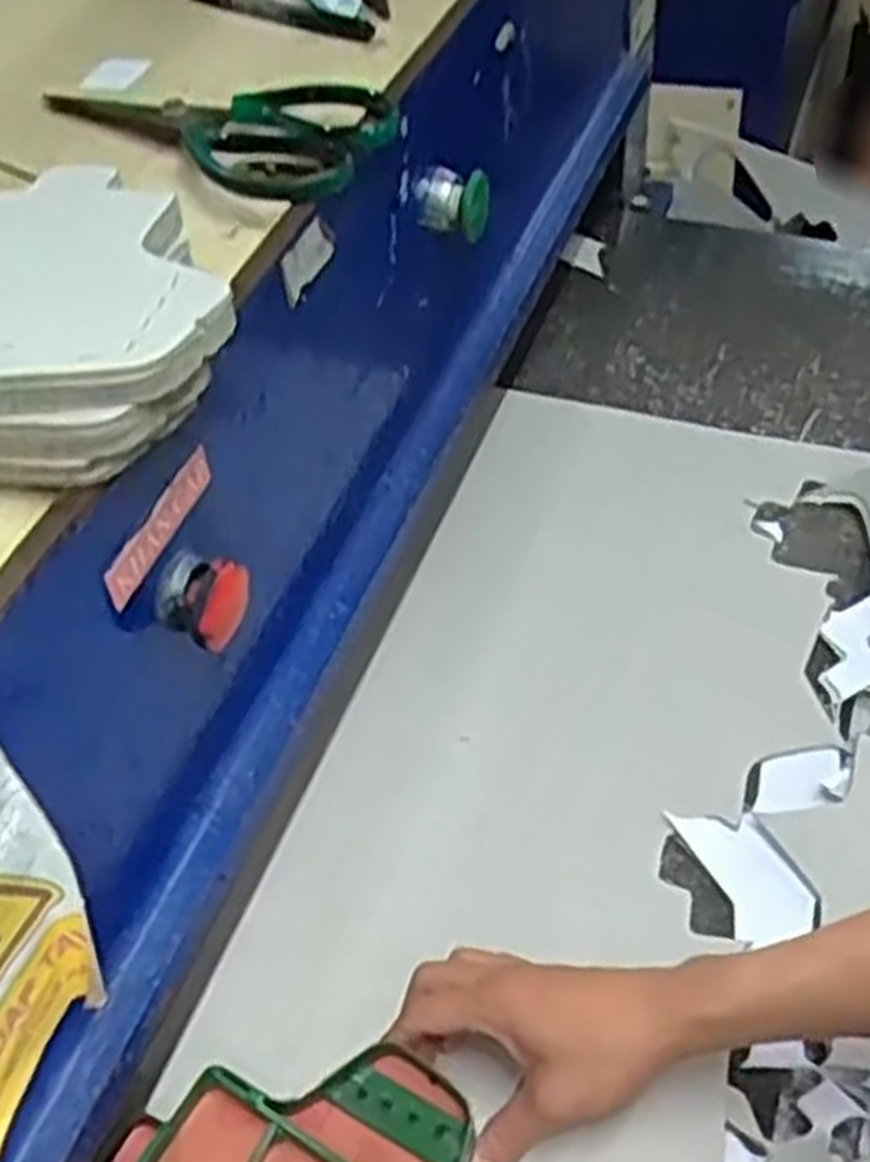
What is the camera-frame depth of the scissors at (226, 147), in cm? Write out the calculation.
Opposite edges: (46, 108), (390, 99)
Actual size across the view: about 17.1 cm
Size in pixels = sqrt((390 - 46)^2 + (108 - 99)^2) = 344 px
Focal length: about 1170 px
Distance = focal length * actual size / size in pixels = 1170 * 17.1 / 344 = 58.2 cm
